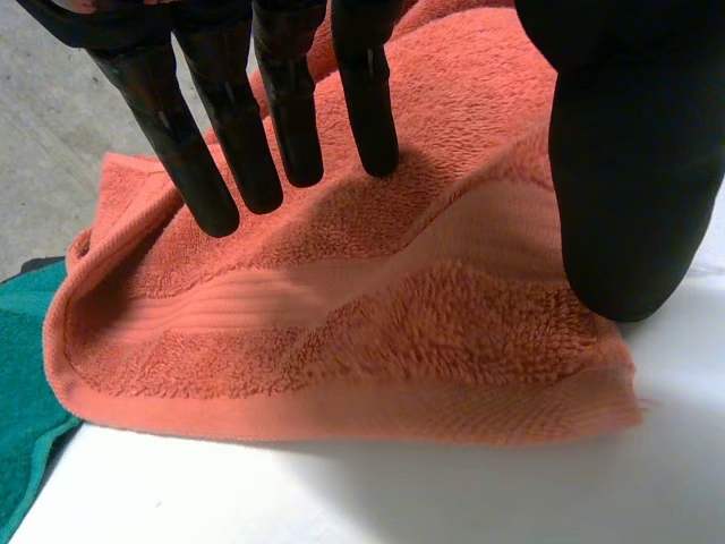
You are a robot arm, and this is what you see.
point (100, 119) distance from viewpoint	24 inches
point (58, 85) camera distance	22 inches
point (79, 206) distance from viewpoint	24 inches
